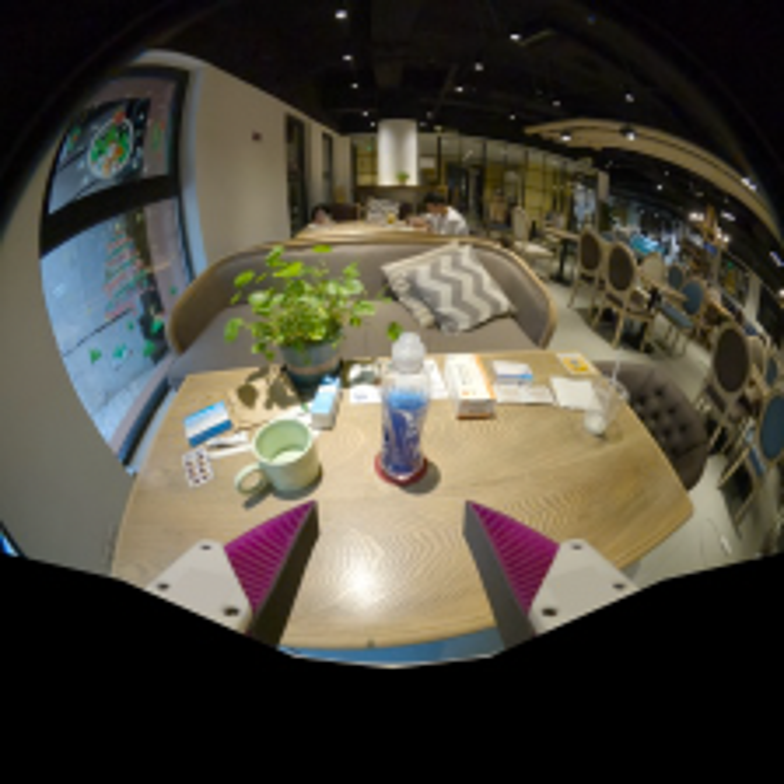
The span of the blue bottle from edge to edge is 53 millimeters.
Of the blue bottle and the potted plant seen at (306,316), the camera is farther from the potted plant.
